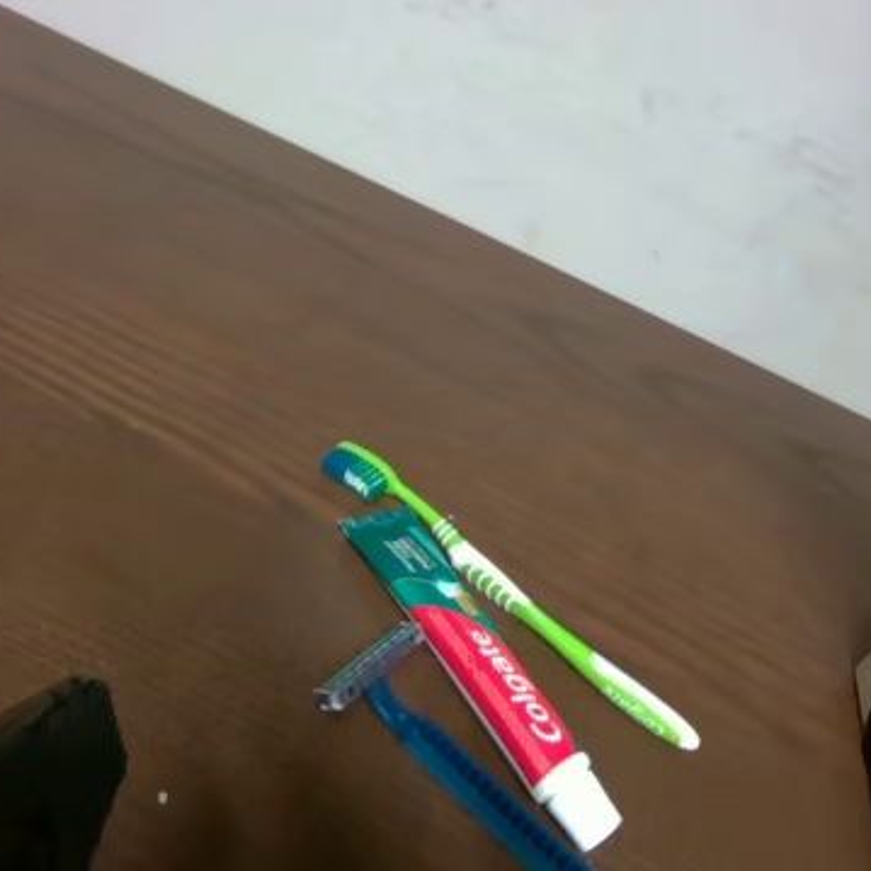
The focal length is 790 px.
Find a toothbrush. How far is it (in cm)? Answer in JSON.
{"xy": [353, 462], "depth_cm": 33.3}
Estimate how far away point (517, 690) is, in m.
0.261
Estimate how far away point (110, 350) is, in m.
0.345
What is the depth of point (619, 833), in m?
0.259
